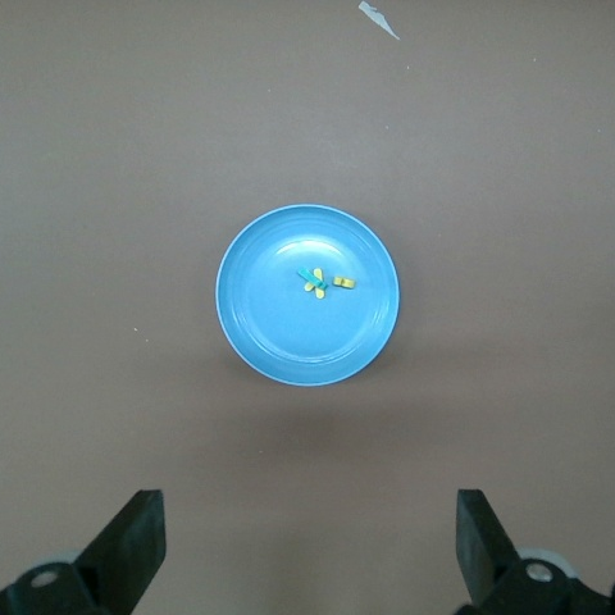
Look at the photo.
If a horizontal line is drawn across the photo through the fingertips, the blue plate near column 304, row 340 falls above it.
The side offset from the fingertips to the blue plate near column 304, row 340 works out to 3.5 cm to the left.
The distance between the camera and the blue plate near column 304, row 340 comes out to 55.9 cm.
